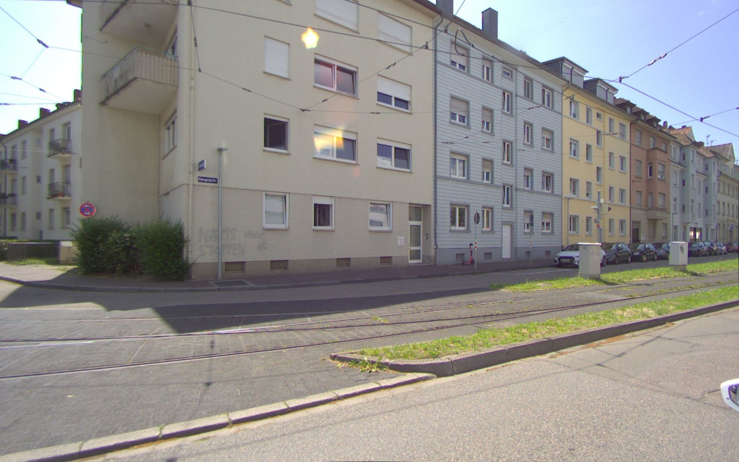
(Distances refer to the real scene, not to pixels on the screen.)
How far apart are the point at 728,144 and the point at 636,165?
45784 millimetres

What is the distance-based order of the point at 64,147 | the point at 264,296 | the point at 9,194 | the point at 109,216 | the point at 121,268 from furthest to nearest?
the point at 9,194 → the point at 64,147 → the point at 109,216 → the point at 121,268 → the point at 264,296

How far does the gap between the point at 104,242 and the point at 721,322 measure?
60.6 feet

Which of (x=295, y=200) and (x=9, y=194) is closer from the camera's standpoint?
(x=295, y=200)

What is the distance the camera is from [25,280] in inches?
520

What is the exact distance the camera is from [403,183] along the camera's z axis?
1972cm

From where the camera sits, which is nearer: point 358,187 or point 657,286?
point 657,286

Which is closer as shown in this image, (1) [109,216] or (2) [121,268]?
(2) [121,268]

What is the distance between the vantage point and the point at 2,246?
22413mm

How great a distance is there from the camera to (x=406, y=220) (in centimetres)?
2023

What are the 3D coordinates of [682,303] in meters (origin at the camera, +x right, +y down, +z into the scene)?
(7.03, 1.52, 8.58)

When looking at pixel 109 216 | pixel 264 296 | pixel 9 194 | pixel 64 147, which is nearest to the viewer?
pixel 264 296

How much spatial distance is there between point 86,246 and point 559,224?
3000 centimetres

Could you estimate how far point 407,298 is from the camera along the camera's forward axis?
30.5ft

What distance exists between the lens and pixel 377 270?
54.2ft

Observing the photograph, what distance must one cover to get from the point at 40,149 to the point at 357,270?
31705 mm

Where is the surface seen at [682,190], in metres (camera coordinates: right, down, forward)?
(40.34, -5.36, 49.30)

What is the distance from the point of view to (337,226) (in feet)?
56.7

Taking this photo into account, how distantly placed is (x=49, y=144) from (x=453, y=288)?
1293 inches

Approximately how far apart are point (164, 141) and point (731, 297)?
20.5 m

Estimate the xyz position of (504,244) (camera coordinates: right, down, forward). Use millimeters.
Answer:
(9057, 678, 26000)

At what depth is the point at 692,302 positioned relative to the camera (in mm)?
8773

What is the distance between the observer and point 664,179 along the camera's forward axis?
4652 centimetres
